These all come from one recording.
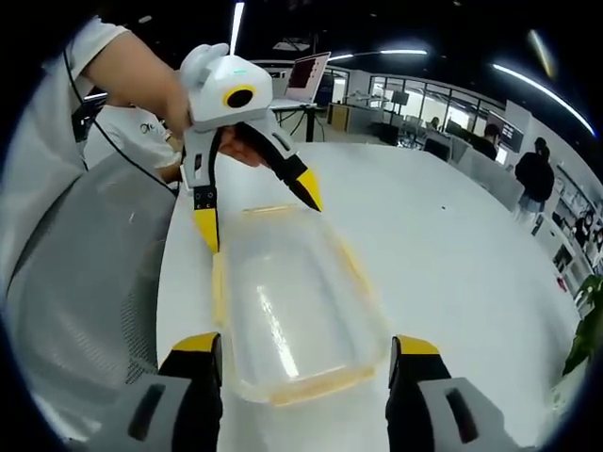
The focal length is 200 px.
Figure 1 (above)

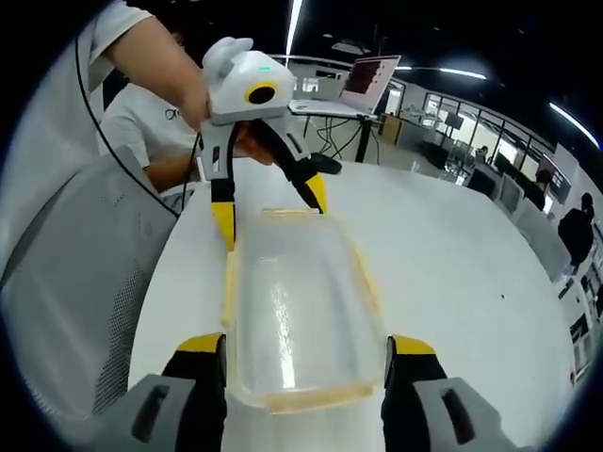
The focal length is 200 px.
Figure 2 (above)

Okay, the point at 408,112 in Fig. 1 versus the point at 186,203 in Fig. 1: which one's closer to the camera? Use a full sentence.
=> In the depth comparison of the point at 408,112 in Fig. 1 and the point at 186,203 in Fig. 1, the closer one is the point at 186,203 in Fig. 1.
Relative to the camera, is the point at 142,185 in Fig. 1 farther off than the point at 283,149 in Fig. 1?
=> Yep.
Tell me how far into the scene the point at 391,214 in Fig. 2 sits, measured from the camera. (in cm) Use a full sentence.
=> The scene depth at the point at 391,214 in Fig. 2 is 36.6 cm.
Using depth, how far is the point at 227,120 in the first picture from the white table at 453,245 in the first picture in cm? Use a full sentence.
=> The distance separating the point at 227,120 in the first picture and the white table at 453,245 in the first picture is roughly 41.5 cm.
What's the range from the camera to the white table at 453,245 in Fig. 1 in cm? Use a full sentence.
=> The distance from the camera to the white table at 453,245 in Fig. 1 is 30.4 cm.
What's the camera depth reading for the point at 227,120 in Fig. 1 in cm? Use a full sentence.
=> Looking through the camera, the point at 227,120 in Fig. 1 is about 15.8 cm away.
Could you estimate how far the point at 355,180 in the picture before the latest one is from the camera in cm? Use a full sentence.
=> By my estimate, the point at 355,180 in the picture before the latest one is 45.8 cm from the camera.
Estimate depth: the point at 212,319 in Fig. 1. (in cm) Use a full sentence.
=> Relative to the camera, the point at 212,319 in Fig. 1 sits at a depth of 18.6 cm.
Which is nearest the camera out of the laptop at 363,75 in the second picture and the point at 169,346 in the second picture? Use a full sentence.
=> Between the laptop at 363,75 in the second picture and the point at 169,346 in the second picture, the lens is nearest to the point at 169,346 in the second picture.
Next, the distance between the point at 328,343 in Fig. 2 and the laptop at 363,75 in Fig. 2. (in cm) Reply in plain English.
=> Straight-line distance, the point at 328,343 in Fig. 2 to the laptop at 363,75 in Fig. 2: 81.0 cm.
